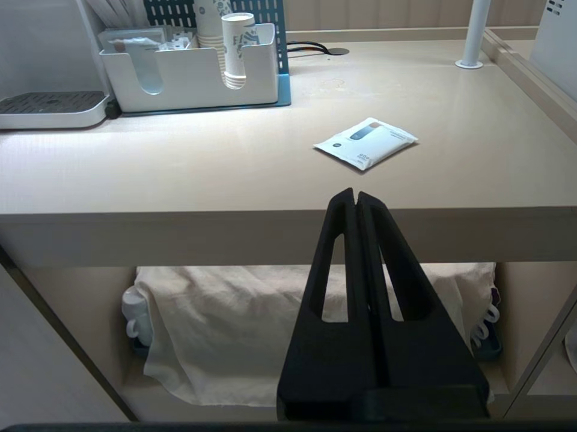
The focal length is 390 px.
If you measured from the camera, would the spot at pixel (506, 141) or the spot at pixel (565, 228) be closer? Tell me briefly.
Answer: Pretty sure it's the spot at pixel (565, 228).
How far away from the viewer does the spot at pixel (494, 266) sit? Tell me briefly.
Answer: It's about 0.772 m away.
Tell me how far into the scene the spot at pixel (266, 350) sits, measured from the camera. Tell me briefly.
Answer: Roughly 0.799 m from the viewpoint.
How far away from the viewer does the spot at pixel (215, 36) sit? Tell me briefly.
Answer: It's 0.672 m away.
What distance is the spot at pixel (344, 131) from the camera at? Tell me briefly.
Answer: Roughly 0.599 m.
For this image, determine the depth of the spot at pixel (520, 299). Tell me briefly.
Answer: 0.682 m from the camera.
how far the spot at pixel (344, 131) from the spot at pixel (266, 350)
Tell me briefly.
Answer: I get 0.469 m.
